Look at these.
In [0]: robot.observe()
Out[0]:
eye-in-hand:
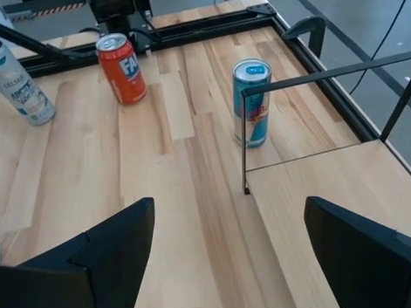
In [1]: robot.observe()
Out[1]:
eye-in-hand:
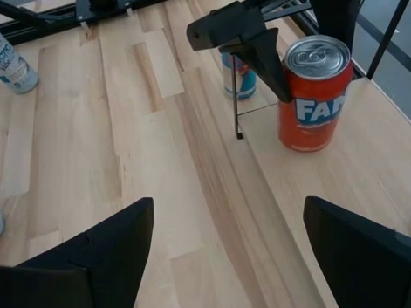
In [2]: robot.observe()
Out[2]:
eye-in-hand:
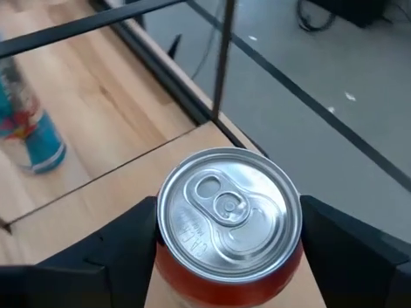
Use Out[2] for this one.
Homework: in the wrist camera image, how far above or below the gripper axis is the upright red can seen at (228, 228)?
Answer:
0.5 cm down
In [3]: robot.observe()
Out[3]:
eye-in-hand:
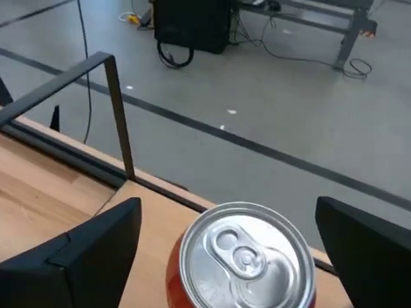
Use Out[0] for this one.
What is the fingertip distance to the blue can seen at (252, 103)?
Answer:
30.5 cm
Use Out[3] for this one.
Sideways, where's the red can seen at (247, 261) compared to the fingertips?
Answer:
0.6 cm right
